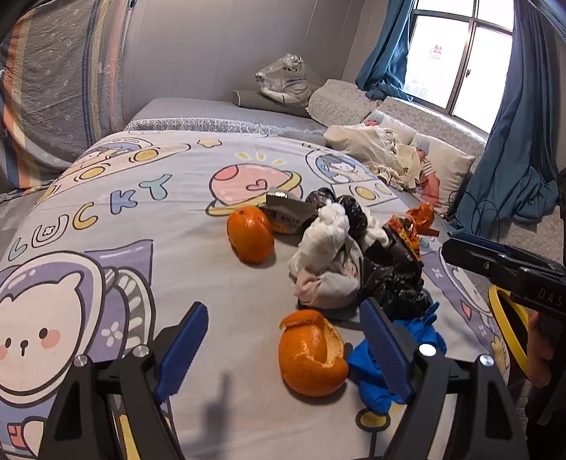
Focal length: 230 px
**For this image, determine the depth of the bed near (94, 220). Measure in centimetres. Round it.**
21cm

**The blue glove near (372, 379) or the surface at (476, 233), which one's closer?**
The blue glove near (372, 379)

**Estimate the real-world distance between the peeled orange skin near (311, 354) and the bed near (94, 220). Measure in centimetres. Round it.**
27cm

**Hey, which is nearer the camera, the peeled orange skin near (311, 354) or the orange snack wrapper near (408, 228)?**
The peeled orange skin

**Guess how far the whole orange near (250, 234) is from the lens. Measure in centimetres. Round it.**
22cm

